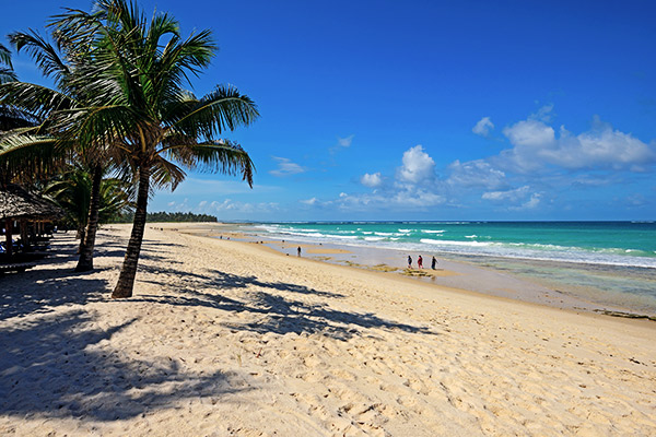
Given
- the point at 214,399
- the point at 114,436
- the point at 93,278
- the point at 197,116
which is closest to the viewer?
the point at 114,436

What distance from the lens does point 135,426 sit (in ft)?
9.86

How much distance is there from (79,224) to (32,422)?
1747 centimetres

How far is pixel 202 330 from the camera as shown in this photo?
18.5ft

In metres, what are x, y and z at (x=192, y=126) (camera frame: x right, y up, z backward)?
(-3.04, 2.08, -7.20)

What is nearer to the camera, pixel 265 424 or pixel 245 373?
pixel 265 424

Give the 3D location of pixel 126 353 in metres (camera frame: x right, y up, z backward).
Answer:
(-2.78, -1.86, -4.42)

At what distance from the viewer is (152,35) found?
662 cm

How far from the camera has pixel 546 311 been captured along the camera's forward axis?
11711 millimetres

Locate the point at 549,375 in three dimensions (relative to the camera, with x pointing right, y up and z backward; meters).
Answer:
(3.77, -2.67, -5.46)

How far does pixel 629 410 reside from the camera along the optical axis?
4.52 metres

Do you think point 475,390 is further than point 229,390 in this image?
Yes

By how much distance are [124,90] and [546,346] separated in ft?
34.0

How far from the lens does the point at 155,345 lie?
4.76 m

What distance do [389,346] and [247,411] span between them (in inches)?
128

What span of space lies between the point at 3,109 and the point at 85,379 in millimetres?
9816

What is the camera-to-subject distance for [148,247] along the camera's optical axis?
21641mm

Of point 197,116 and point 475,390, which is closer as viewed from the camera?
point 475,390

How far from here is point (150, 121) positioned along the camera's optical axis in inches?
240

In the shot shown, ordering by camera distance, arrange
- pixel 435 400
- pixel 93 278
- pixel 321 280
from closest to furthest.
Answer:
pixel 435 400
pixel 93 278
pixel 321 280

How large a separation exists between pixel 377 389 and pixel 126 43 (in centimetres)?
743

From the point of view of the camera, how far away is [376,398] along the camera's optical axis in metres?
4.10

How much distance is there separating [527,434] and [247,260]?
59.1 ft
